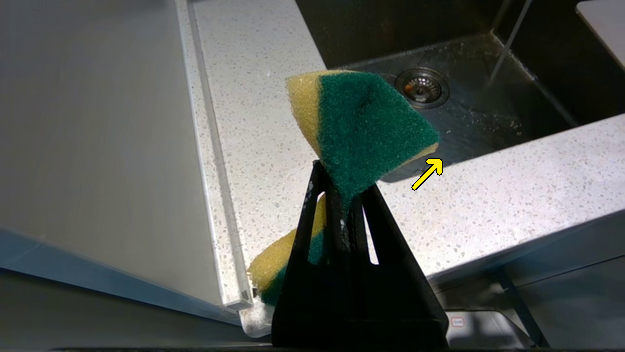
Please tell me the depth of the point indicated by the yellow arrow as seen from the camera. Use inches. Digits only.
24

